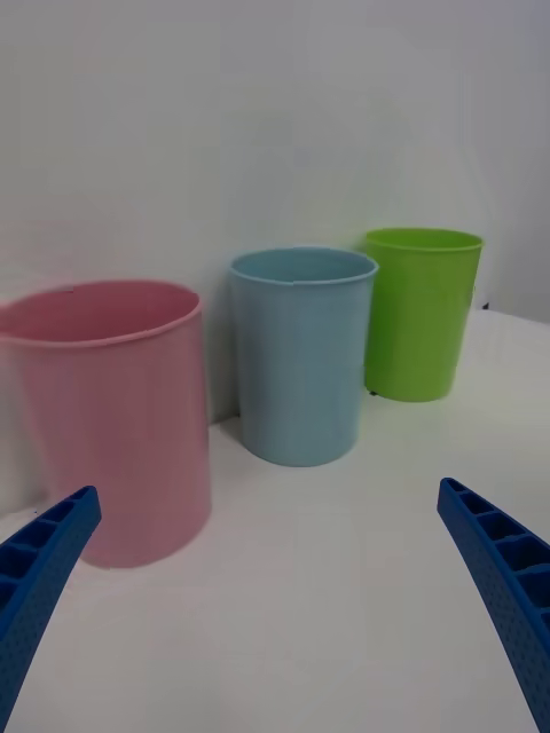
I'd like the distance from the camera to the pink bin seen at x=108, y=423. [m] Answer in a sentence. In camera coordinates, the pink bin seen at x=108, y=423 has a depth of 0.34 m.
Range to the green bin seen at x=419, y=309, in m? Answer in a sentence. The green bin seen at x=419, y=309 sits 0.60 m from the camera.
Need depth of pixel x=291, y=345 from the camera. [m] Tell me briefly. Along the camera's viewing axis, pixel x=291, y=345 is 0.46 m out.
Depth to pixel x=489, y=255, please. [m] Tell me briefly. Pixel x=489, y=255 sits 0.95 m from the camera.
How far away from the viewer does the light blue bin seen at x=300, y=352 sit, in m? Answer in a sentence. Relative to the camera, the light blue bin seen at x=300, y=352 sits at a depth of 0.47 m.
I need to know which of pixel x=18, y=376 and pixel x=305, y=157 is farther from the camera. Answer in a sentence. Comparing pixel x=18, y=376 with pixel x=305, y=157, the object at greater depth is pixel x=305, y=157.
Say the depth of pixel x=300, y=4. [m] Tell me briefly. In camera coordinates, pixel x=300, y=4 has a depth of 0.48 m.
